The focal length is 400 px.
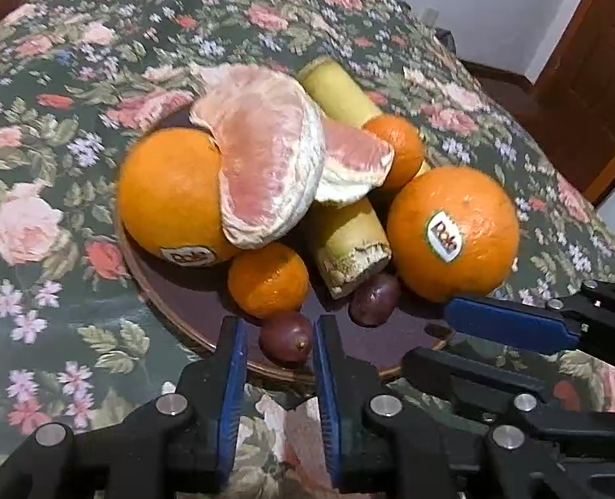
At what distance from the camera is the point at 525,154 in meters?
0.343

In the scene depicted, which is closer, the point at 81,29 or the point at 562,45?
the point at 81,29

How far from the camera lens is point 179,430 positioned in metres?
0.073

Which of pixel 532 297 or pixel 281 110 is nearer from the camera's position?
pixel 281 110

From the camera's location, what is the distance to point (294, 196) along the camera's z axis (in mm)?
135

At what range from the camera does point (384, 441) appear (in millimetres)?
73

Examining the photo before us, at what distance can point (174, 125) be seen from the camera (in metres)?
0.205

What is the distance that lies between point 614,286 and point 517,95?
2285 mm

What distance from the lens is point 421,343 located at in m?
0.176

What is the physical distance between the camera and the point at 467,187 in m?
0.172

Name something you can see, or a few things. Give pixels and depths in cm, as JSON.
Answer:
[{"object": "dark plate", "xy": [166, 309], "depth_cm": 14.6}]

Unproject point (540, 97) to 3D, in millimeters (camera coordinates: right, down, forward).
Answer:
(1350, -841, 1908)

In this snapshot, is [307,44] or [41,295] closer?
[41,295]

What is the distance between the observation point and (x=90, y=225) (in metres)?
0.171

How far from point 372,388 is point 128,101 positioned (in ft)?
0.821

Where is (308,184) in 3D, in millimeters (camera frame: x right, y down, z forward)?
(0, -23, 141)

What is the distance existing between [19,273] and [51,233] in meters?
0.026

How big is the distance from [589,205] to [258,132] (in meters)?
0.407
